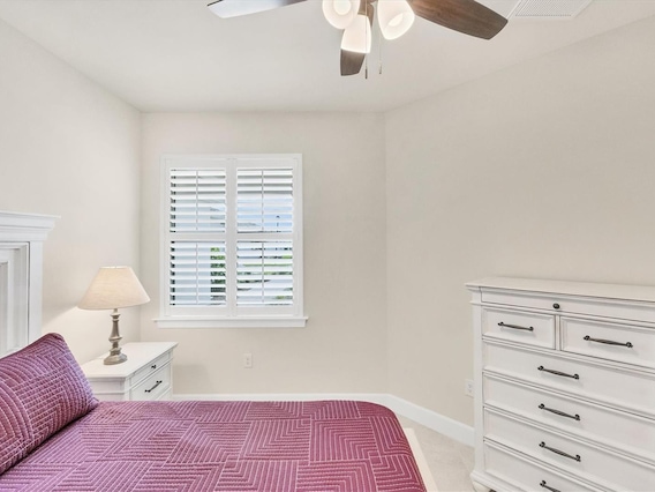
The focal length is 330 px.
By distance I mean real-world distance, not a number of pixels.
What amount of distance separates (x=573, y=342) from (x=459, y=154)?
4.77 feet

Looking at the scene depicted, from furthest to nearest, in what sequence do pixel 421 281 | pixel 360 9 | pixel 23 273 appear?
pixel 421 281
pixel 23 273
pixel 360 9

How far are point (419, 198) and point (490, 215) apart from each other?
0.57 metres

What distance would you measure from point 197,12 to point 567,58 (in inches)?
83.6

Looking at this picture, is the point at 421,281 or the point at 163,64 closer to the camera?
the point at 163,64

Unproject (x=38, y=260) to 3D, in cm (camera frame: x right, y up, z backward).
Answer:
(-162, -8, -187)

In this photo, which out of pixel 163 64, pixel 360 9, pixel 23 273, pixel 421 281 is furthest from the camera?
pixel 421 281

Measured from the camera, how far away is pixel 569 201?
6.56ft

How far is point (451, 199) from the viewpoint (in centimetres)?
251

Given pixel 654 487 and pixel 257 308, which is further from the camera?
pixel 257 308

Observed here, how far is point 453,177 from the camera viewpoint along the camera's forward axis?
2497mm

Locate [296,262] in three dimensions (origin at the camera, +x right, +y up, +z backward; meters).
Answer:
(-0.27, -0.15, -2.90)

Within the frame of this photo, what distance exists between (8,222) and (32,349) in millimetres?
691

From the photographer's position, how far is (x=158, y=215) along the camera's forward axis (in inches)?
115

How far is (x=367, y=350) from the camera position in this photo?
2.91 metres

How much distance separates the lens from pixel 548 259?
207cm

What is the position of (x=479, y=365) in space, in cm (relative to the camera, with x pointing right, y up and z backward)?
(87, -69, -190)

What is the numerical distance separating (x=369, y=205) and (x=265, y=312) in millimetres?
1309

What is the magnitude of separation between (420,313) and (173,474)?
2.05m

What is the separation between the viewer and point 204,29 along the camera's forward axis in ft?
5.94

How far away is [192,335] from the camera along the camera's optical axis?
291cm

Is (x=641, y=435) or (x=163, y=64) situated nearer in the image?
(x=641, y=435)

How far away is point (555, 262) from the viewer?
2040mm
